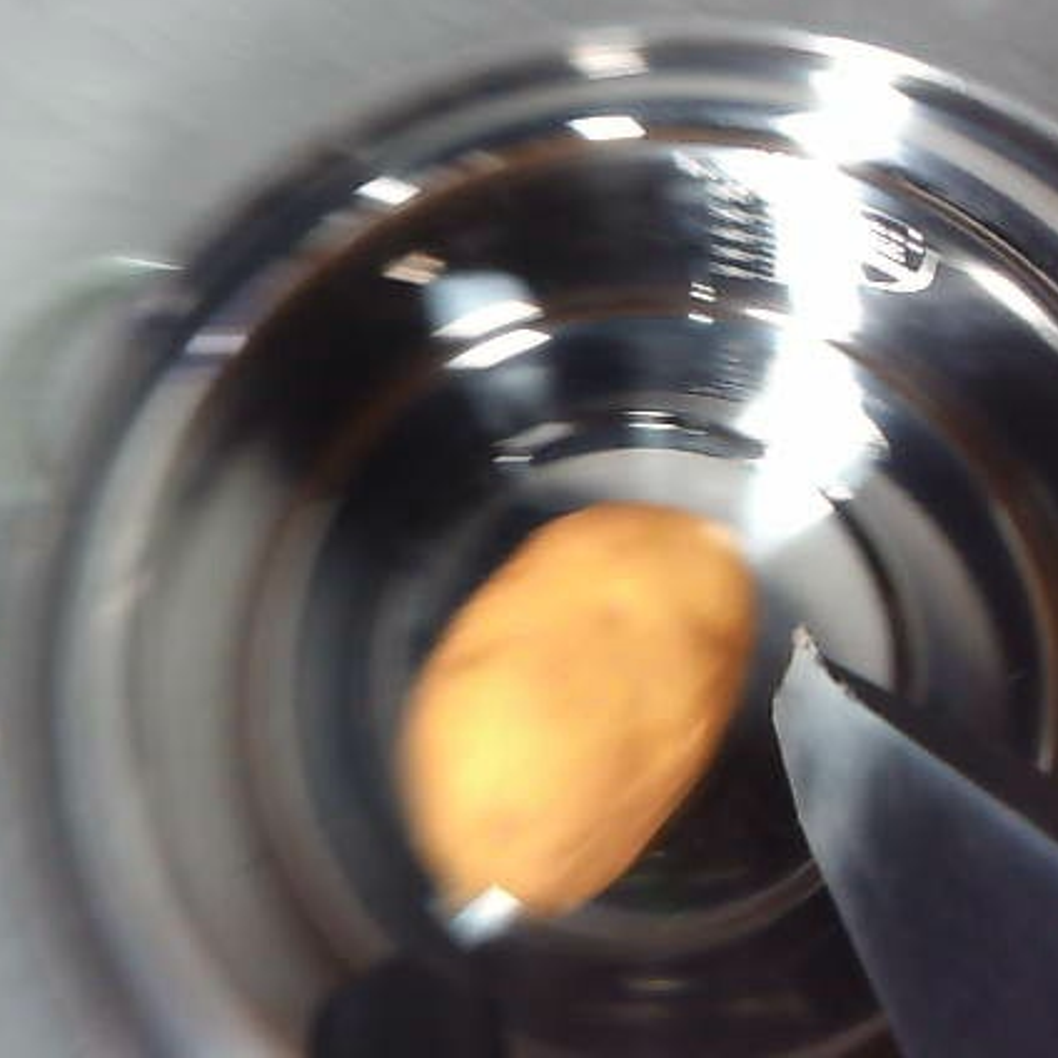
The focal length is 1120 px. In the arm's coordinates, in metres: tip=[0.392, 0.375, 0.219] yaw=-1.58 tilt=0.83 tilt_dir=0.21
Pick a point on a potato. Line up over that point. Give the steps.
Potato: at (580, 704)
Going straight down, the gripper lands at: (498, 794)
Offset right in the image ≈ 0.017 m
Offset up in the image ≈ 0.016 m
Image right, in the arm's axes = (cos(yaw), sin(yaw)) = (cos(-1.58), sin(-1.58)) = (-0.009, -1.000)
Image up, in the arm's axes = (-sin(yaw), cos(yaw)) = (1.000, -0.009)
Move = offset right × image right + offset up × image up = 0.017 × (-0.009, -1.000) + 0.016 × (1.000, -0.009) = (0.016, -0.017) m
Goal = tip + move = (0.392, 0.375) + (0.016, -0.017) = (0.408, 0.358) m
Distance to move = √(0.016² + (-0.017)²) = 0.023 m
Lined up before the move (within 0.02 m)? 0.023 ≥ 0.02, so no
